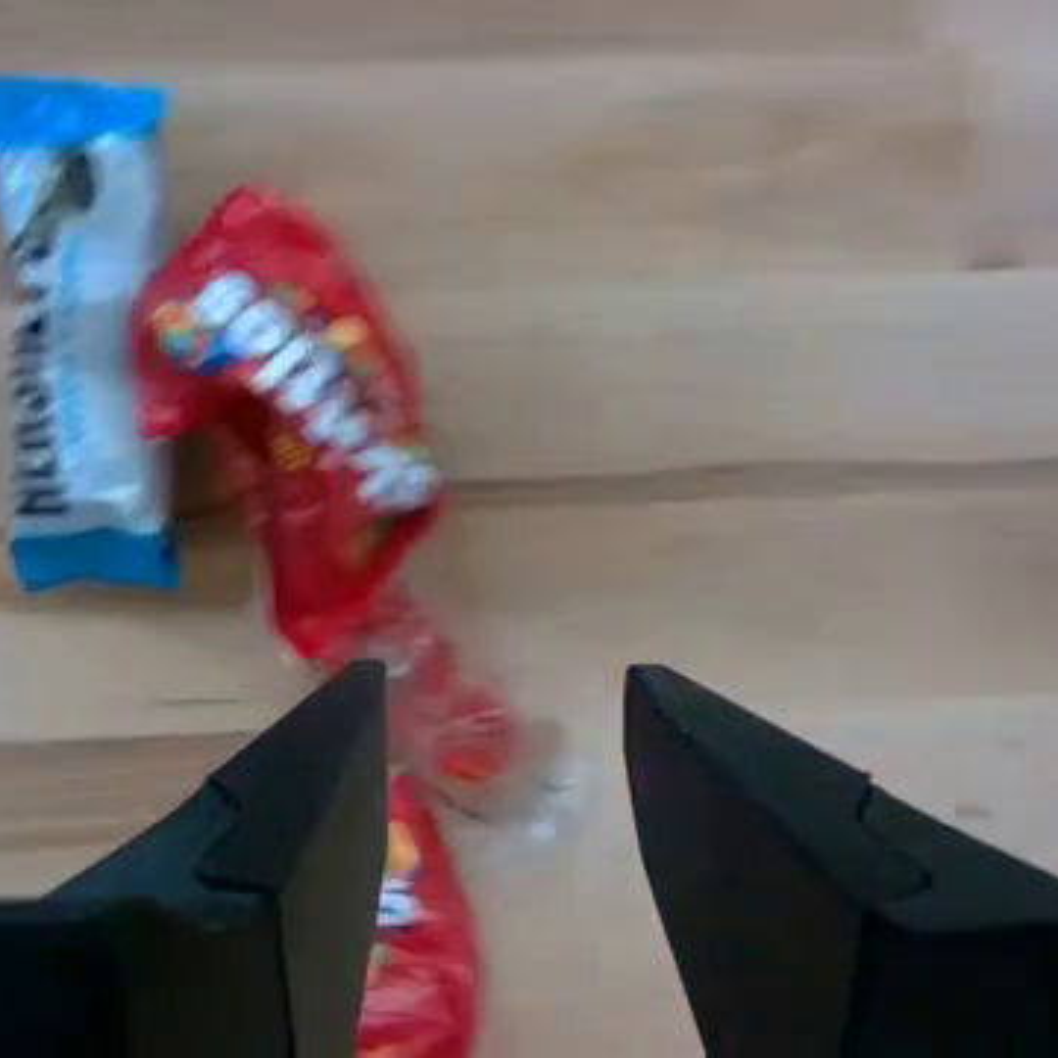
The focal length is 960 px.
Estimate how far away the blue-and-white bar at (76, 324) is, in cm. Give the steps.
Real span ≈ 9.0 cm
Edge pixels: (70, 81), (83, 584)
Span in the image = √((83 − 70)² + (584 − 81)²) = 503 px
Distance = focal length × real span ÷ span in the image = 960 × 9.0 ÷ 503 = 17.2 cm
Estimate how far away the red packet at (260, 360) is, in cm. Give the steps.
Real span ≈ 6.8 cm
Edge pixels: (185, 245), (396, 570)
Span in the image = √((396 − 185)² + (570 − 245)²) = 387 px
Distance = focal length × real span ÷ span in the image = 960 × 6.8 ÷ 387 = 16.9 cm
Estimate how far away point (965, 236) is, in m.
0.189
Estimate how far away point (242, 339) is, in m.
0.158
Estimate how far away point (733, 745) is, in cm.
8.3
